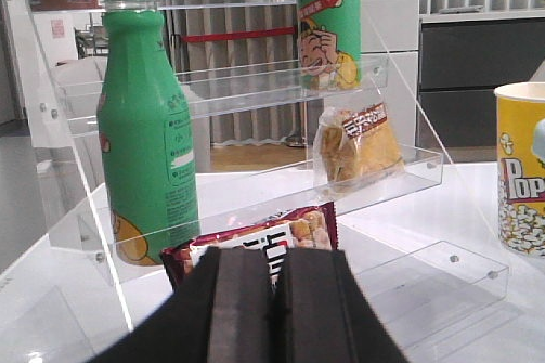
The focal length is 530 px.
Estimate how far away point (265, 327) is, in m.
0.088
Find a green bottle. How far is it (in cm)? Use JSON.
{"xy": [143, 118], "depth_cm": 36.0}
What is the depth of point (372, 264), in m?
0.595
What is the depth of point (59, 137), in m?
0.431
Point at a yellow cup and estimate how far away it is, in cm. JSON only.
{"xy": [529, 183], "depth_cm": 56.6}
